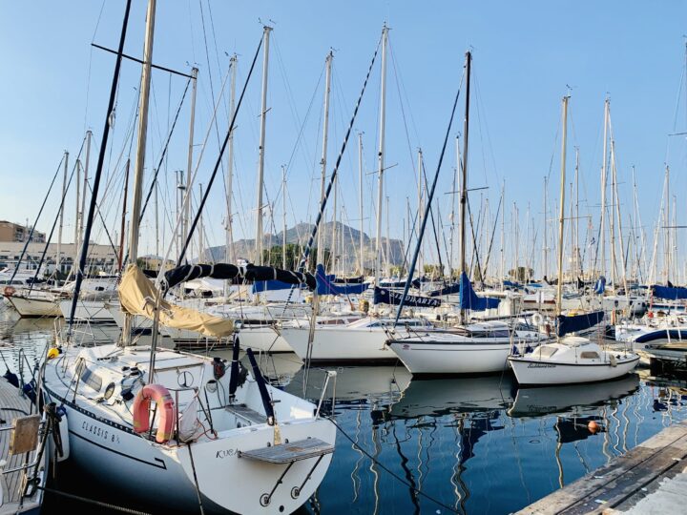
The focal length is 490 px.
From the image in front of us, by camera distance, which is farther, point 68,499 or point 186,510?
point 68,499

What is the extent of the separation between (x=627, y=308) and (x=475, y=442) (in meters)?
24.1

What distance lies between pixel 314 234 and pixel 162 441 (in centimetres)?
844

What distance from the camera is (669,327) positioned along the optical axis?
82.2ft

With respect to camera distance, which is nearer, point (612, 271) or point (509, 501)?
point (509, 501)

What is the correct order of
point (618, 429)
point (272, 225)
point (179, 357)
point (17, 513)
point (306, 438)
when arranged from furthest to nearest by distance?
point (272, 225), point (618, 429), point (179, 357), point (306, 438), point (17, 513)

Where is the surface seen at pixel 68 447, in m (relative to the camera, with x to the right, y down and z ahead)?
(-4.79, 3.31, 8.57)

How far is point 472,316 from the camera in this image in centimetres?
3086

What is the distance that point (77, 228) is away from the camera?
40.4m

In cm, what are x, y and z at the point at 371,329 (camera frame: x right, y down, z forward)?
(124, 317, 2166)

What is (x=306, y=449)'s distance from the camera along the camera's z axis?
6895 mm

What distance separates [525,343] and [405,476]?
12282mm

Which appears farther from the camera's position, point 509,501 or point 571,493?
point 509,501

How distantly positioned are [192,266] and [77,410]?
3.09m

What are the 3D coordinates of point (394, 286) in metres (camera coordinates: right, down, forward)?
(3.62, 2.06, 34.91)

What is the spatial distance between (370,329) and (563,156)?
11829mm

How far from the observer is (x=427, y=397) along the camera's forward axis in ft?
54.1

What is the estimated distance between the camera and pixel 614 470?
705 cm

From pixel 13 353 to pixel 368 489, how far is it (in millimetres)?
21499

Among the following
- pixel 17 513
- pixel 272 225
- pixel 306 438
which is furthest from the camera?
pixel 272 225

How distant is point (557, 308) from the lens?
21.0 meters

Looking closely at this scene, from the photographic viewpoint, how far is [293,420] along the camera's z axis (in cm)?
754

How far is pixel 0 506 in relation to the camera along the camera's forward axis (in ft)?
19.6
